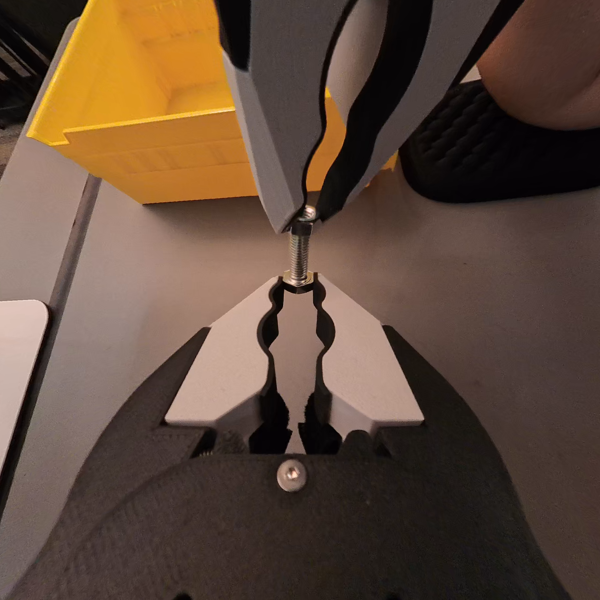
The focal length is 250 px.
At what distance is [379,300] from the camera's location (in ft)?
0.717

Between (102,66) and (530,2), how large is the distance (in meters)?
0.365

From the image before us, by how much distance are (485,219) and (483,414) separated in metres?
0.162

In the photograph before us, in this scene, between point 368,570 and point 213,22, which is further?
point 213,22

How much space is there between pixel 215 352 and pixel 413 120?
0.101 metres

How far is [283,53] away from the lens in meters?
0.055

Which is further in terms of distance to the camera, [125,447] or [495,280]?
[495,280]

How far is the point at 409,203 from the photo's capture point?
9.43 inches

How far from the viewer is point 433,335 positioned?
0.203 metres

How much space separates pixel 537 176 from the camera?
0.209 metres

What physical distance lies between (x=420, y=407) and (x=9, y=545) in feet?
1.179

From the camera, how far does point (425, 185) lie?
23.0 cm

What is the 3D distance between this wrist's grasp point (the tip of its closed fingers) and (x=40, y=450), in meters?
0.294

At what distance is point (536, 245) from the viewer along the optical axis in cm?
20.8

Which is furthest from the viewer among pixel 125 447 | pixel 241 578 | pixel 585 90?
pixel 585 90

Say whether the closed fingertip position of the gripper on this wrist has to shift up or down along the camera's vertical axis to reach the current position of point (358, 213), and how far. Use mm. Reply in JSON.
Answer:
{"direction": "up", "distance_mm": 70}

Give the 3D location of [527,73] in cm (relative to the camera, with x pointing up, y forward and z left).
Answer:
(16.5, 18.3, -16.5)

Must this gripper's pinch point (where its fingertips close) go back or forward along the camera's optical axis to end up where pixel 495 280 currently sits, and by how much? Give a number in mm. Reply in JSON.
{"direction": "forward", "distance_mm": 54}

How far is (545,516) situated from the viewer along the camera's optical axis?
6.28 inches

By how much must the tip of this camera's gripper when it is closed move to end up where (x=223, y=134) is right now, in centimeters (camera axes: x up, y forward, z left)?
(11.2, 3.9, 5.8)

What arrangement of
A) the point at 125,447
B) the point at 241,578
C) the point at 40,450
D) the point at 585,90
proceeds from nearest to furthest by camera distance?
the point at 241,578 < the point at 125,447 < the point at 585,90 < the point at 40,450

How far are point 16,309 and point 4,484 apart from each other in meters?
0.173

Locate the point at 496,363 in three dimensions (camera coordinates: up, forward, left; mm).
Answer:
(-48, 189, -147)

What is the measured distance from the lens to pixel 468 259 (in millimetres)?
215

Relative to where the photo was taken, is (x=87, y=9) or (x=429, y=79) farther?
(x=87, y=9)

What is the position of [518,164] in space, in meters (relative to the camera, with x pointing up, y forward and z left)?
(0.114, 0.212, -0.184)

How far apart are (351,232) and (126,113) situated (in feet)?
0.944
